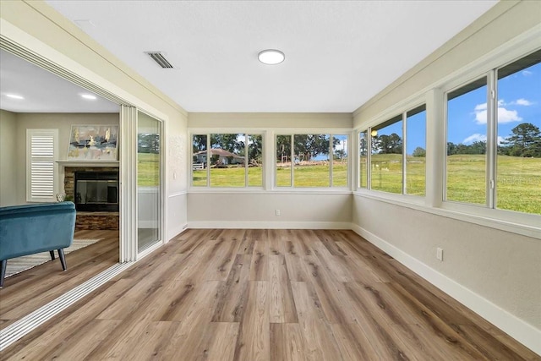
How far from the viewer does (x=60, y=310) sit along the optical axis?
2.04m

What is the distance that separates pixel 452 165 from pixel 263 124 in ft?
11.3

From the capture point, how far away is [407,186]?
3.26m

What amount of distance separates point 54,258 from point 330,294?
3.77 m

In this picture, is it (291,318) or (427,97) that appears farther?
(427,97)

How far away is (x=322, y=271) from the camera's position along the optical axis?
2861 millimetres

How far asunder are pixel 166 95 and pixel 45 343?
11.4 feet

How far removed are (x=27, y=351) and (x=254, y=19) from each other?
2.98 meters

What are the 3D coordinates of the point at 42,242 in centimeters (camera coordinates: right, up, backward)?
(-269, -73, -273)

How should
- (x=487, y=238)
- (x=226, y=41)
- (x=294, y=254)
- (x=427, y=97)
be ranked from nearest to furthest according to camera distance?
(x=487, y=238) < (x=226, y=41) < (x=427, y=97) < (x=294, y=254)

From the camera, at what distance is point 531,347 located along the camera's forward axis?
158 centimetres

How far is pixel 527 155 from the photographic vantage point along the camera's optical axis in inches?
69.6

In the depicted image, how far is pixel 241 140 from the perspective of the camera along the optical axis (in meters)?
5.16

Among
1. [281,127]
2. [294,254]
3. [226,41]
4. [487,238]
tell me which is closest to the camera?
[487,238]

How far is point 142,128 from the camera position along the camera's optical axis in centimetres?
341

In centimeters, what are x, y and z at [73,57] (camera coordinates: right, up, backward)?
(-182, 115, -215)

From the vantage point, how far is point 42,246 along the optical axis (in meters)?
2.74

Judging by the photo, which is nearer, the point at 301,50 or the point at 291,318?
the point at 291,318

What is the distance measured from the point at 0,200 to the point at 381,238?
7579mm

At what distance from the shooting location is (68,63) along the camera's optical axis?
2.08 metres

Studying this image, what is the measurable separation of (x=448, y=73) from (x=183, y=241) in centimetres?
437

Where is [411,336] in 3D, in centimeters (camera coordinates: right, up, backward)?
(104, -116, -171)
